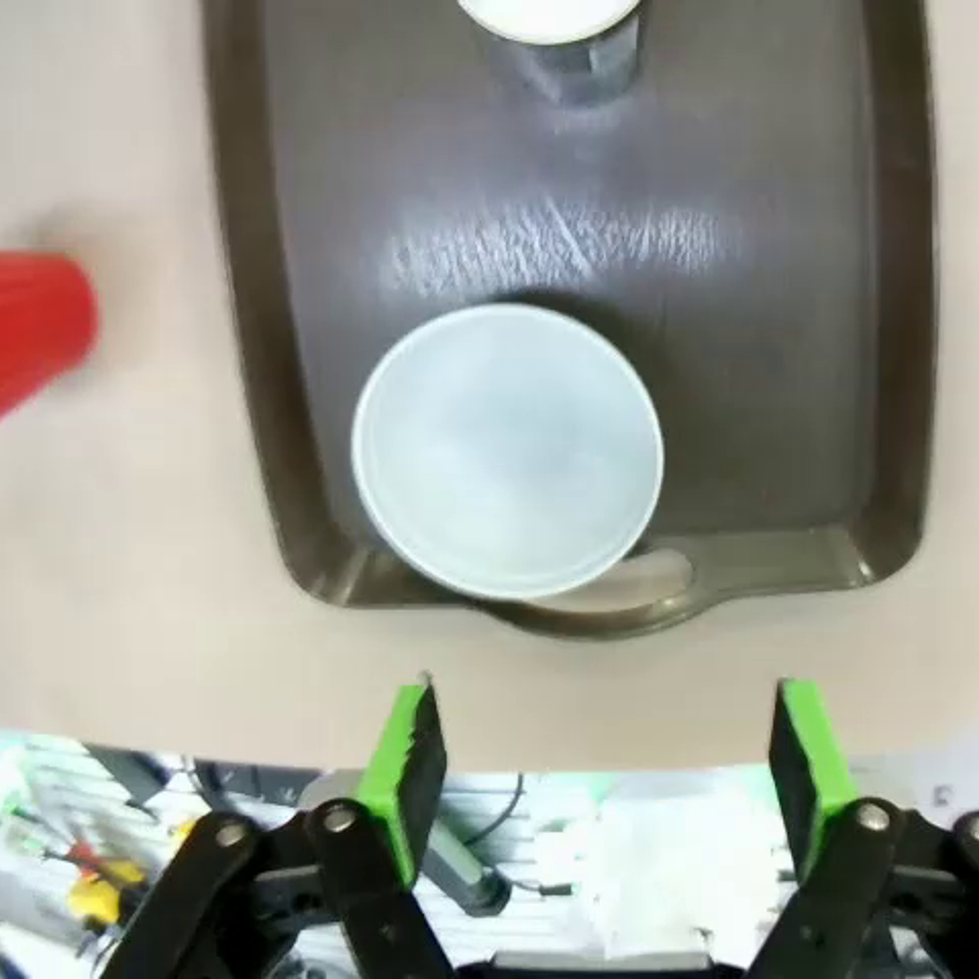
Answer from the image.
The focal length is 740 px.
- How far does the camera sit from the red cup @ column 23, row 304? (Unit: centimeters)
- approx. 24.0cm
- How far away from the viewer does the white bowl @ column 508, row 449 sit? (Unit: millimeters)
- approx. 309mm
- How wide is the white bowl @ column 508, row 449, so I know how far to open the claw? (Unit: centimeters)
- approx. 11.8cm
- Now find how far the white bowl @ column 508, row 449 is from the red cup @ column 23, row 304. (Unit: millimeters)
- approx. 228mm
